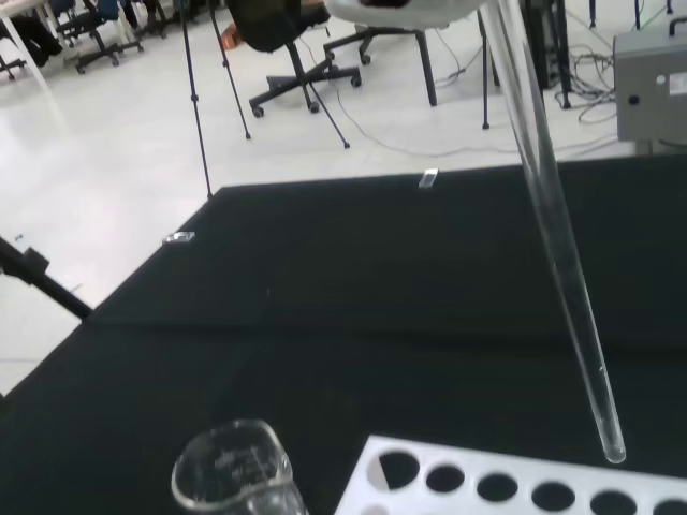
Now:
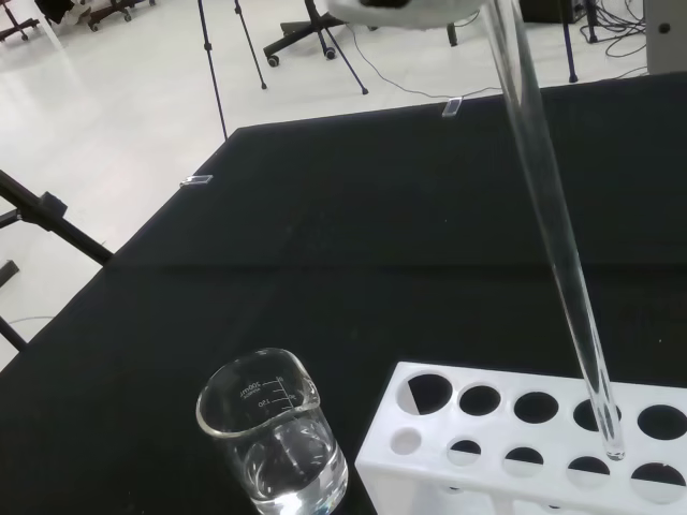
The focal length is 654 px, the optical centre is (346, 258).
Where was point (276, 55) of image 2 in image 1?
[261, 107]
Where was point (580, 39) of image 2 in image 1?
[554, 104]
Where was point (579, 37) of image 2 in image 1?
[553, 102]
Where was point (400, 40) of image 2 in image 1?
[382, 98]
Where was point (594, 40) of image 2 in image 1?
[567, 106]
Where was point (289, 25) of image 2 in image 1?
[275, 78]
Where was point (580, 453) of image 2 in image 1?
out of view
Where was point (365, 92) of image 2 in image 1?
[347, 147]
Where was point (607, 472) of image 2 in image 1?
out of view
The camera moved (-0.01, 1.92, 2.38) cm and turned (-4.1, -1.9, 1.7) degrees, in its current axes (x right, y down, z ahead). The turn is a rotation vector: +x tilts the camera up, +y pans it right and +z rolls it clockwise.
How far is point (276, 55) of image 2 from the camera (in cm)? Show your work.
Match in image 1: (261, 107)
Lens distortion: small
Corrected for the turn = (261, 107) rotated by (4.1, 1.9, -1.7) degrees = (276, 60)
Shift in y = 60 - 55 = 5 px, too small to triangulate
Depth ≈ 369.0 cm
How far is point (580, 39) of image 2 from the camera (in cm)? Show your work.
Match in image 1: (554, 104)
Lens distortion: small
Corrected for the turn = (554, 104) rotated by (4.1, 1.9, -1.7) degrees = (577, 45)
Shift in y = 45 - 39 = 6 px, too small to triangulate
Depth ≈ 275.1 cm
